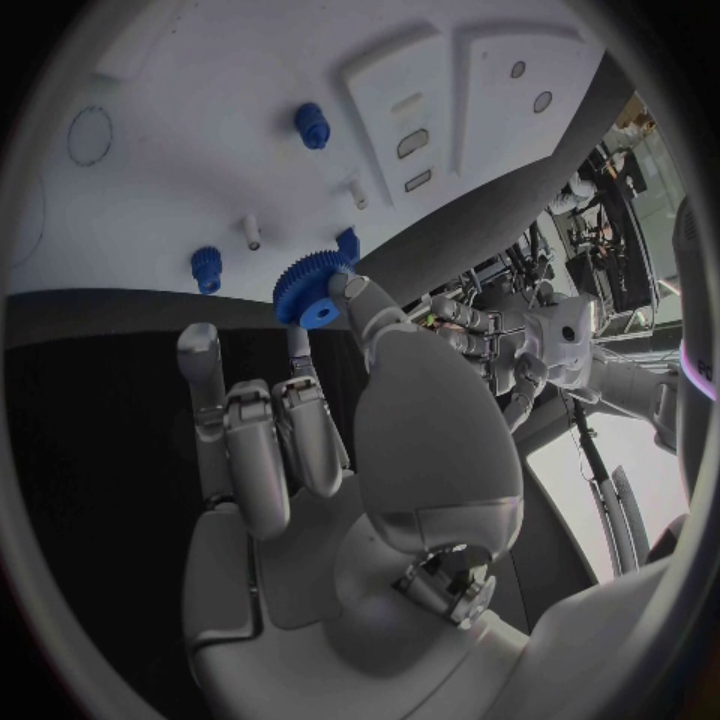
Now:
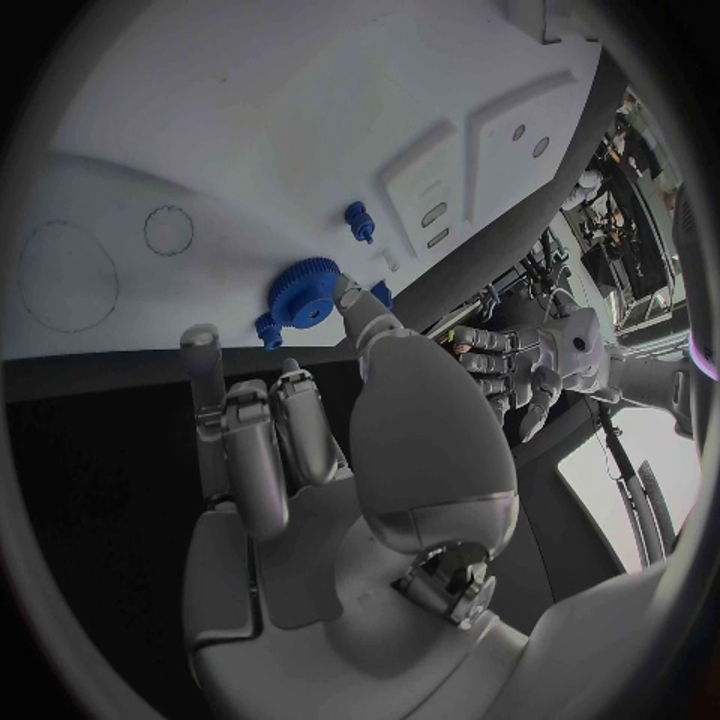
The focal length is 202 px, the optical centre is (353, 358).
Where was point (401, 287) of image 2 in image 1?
[374, 243]
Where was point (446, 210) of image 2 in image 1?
[428, 142]
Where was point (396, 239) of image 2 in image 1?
[366, 171]
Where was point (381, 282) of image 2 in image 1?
[349, 230]
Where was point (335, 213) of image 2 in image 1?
[281, 113]
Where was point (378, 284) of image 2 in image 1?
[346, 231]
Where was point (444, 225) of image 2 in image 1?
[426, 165]
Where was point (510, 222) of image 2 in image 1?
[501, 195]
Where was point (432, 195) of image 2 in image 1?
[410, 115]
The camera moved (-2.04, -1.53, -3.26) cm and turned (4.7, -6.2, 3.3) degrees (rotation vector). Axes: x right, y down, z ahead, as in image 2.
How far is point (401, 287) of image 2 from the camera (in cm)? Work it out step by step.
Same point in image 1: (374, 243)
Lens distortion: too large to triangulate
Depth by eye ≈ 25.0 cm
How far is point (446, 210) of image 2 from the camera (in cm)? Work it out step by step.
Same point in image 1: (428, 142)
Lens distortion: too large to triangulate
Depth by eye ≈ 14.1 cm
